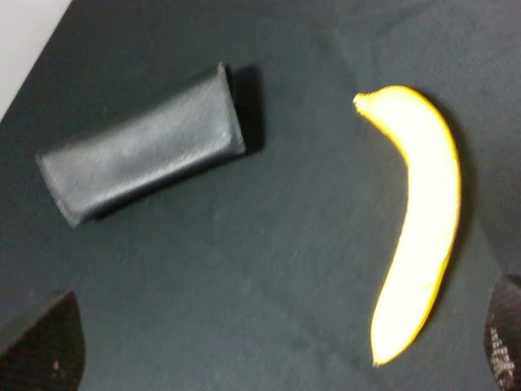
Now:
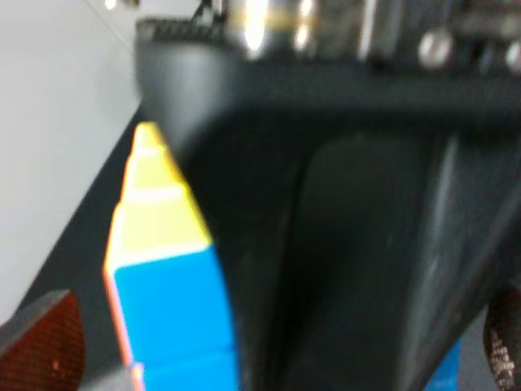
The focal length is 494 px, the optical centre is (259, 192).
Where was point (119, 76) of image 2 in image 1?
out of view
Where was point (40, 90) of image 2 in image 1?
out of view
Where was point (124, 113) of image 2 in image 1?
out of view
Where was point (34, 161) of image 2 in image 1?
out of view
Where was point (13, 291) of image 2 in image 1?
[32, 43]
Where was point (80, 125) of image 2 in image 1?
out of view
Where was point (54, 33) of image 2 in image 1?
out of view
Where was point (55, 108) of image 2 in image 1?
out of view
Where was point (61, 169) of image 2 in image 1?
out of view
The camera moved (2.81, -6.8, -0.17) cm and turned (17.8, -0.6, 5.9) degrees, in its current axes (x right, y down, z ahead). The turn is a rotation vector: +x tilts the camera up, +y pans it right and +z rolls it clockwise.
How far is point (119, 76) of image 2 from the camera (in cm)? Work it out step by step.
Same point in image 1: out of view, so can't triangulate
Depth: about 56.1 cm
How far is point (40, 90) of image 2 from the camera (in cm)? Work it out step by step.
Same point in image 1: out of view, so can't triangulate
Depth: about 53.2 cm
